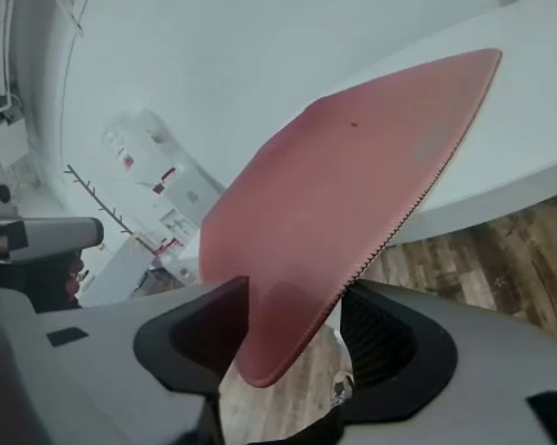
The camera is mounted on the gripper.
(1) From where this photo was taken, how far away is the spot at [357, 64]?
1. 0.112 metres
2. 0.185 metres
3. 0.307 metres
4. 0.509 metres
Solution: 4
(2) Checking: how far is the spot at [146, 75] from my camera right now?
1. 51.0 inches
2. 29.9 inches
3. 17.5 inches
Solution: 2
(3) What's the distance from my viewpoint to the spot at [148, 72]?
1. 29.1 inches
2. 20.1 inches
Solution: 1
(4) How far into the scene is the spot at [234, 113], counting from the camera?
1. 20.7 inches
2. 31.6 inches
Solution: 2
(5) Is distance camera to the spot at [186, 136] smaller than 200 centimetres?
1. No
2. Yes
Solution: 2
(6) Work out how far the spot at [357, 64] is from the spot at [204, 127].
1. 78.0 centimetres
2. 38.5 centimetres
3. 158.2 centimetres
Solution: 1
